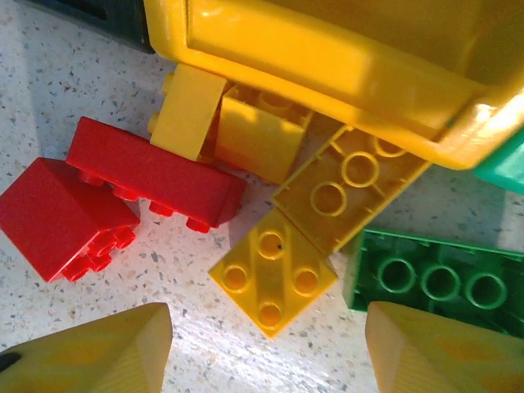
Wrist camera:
(1) If the robot exchanged the positions of the red lego at (66,223) and the green lego at (472,284), would the red lego at (66,223) appear on the right or left of the green lego at (472,284)?
Solution: right
(2) Taking x as the pixel column, increasing rightward, which object would argmax over x return: the red lego at (66,223) or the green lego at (472,284)?
Solution: the green lego
(3) Counting the yellow lego at (273,273) and the yellow brick at (193,90), how many lie further right in the image than the yellow brick at (193,90): one or none?
Solution: one
(4) Which has fewer pixel columns between it and the image's right edge: the yellow brick at (193,90) or the yellow lego at (273,273)?
Solution: the yellow lego
